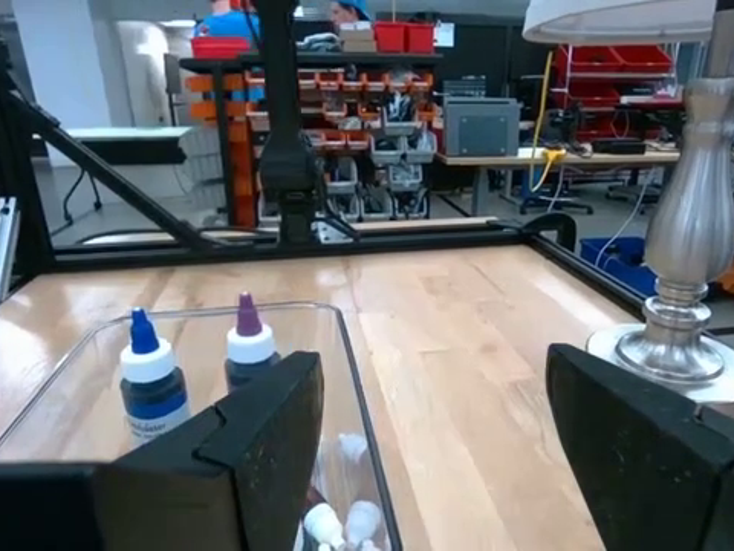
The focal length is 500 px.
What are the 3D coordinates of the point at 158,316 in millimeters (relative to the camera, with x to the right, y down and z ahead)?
(-224, 44, 542)

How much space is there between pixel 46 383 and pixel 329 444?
25.6cm

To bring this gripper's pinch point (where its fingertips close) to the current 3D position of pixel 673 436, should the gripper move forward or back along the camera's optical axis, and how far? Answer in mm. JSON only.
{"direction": "back", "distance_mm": 44}

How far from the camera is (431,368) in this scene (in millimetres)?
429

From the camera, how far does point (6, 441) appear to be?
13.95 inches

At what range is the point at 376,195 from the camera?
231.6cm

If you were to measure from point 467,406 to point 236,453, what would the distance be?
0.337 m

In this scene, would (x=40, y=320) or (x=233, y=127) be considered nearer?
(x=40, y=320)

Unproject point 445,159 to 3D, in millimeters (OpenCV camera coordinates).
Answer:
(349, -507, 2159)

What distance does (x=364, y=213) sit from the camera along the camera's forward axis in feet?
7.547

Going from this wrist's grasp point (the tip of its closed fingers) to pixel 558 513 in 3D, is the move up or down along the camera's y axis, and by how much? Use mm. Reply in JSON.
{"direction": "down", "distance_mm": 117}

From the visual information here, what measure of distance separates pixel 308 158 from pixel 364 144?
59.13 inches

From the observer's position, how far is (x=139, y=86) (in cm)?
431.6

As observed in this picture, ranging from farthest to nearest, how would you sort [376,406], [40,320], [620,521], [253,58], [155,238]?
1. [253,58]
2. [155,238]
3. [40,320]
4. [376,406]
5. [620,521]

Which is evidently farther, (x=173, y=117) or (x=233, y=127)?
(x=173, y=117)

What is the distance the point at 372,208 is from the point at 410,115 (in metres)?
0.464

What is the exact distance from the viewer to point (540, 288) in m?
0.588

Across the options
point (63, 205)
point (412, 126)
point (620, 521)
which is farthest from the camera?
point (63, 205)

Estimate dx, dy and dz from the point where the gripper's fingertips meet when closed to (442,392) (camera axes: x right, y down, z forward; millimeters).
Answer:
(45, 75, 285)

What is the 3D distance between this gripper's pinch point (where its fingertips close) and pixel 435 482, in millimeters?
224

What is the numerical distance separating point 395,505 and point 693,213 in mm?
272

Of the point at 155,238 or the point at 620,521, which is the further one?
the point at 155,238

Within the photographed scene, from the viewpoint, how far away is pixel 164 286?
623mm

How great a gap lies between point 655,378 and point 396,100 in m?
1.912

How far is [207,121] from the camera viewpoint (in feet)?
8.098

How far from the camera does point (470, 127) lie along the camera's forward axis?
2133mm

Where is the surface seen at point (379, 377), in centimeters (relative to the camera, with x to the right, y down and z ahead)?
(1.2, 8.6, 41.8)
